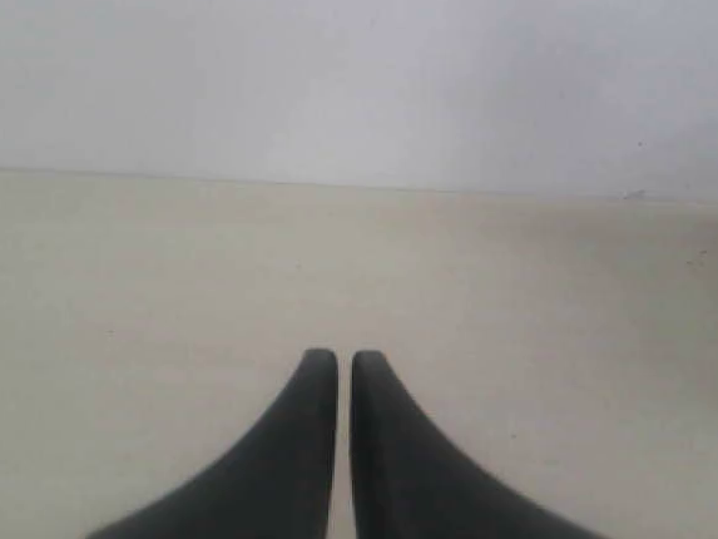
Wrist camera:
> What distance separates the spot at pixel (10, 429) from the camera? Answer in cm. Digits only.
36.1
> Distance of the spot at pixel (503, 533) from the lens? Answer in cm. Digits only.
6.7
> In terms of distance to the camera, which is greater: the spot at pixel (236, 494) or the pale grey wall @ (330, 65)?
pale grey wall @ (330, 65)
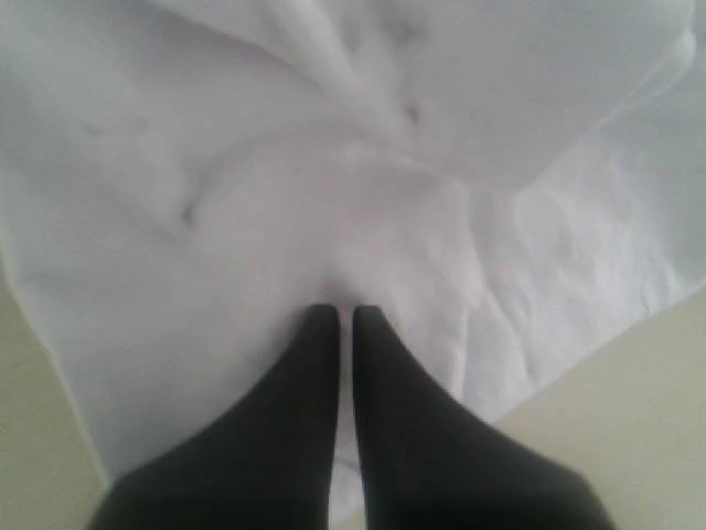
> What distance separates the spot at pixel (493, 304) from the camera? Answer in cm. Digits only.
15.3
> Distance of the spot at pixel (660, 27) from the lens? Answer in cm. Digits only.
15.0
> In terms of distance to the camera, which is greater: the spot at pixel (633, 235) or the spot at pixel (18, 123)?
spot at pixel (633, 235)
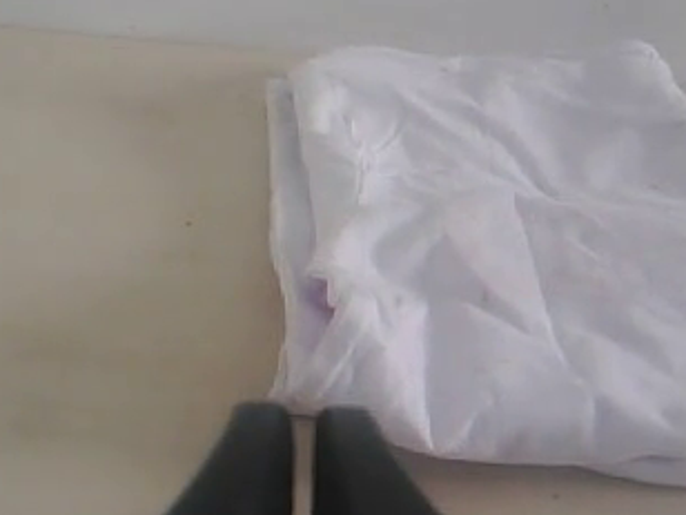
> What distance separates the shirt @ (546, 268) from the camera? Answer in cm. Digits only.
46.4
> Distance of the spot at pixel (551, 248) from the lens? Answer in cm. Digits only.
47.6
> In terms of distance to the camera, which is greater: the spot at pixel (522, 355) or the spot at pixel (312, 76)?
spot at pixel (312, 76)
